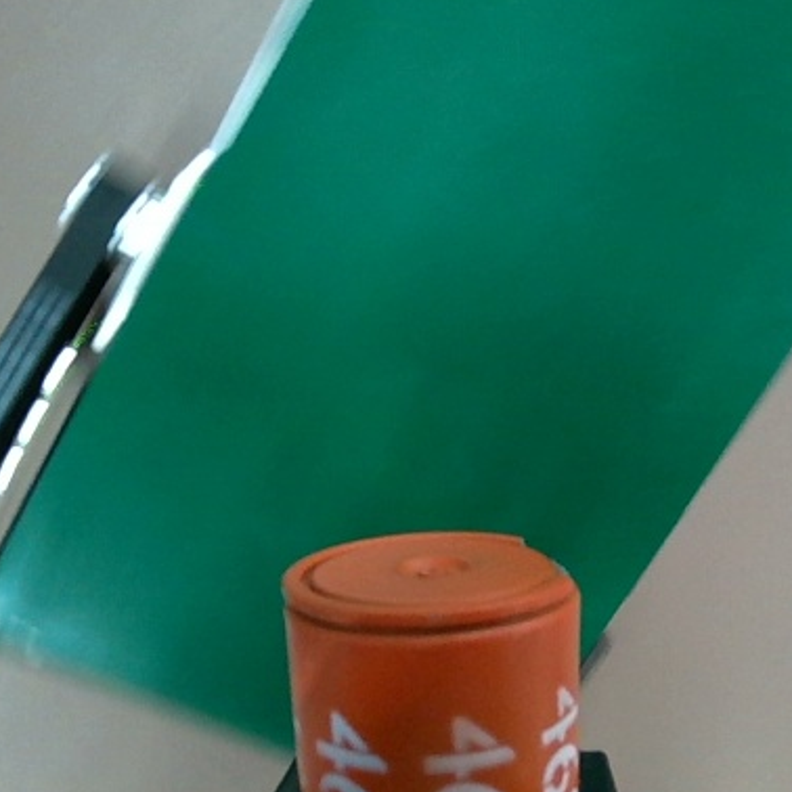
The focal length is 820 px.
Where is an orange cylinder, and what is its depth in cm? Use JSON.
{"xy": [434, 642], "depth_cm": 10.9}
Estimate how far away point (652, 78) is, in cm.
19.0
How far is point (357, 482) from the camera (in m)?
0.207
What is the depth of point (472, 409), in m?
0.206
